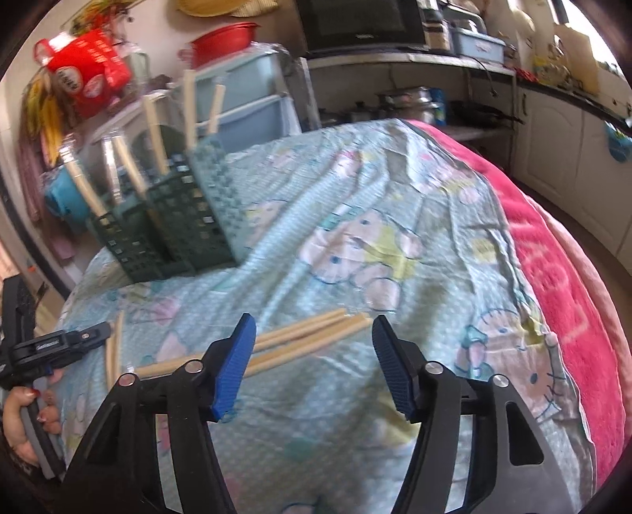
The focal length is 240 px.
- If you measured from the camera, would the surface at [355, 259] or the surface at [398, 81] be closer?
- the surface at [355, 259]
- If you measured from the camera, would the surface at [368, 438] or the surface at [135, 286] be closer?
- the surface at [368, 438]
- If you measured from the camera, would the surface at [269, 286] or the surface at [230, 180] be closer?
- the surface at [269, 286]
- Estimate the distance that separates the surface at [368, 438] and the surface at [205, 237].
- approx. 21.0 centimetres
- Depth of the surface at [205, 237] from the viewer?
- approx. 21.6 centimetres
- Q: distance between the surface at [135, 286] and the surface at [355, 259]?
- approx. 26.6 centimetres
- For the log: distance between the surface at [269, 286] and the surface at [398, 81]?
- approx. 127.8 centimetres
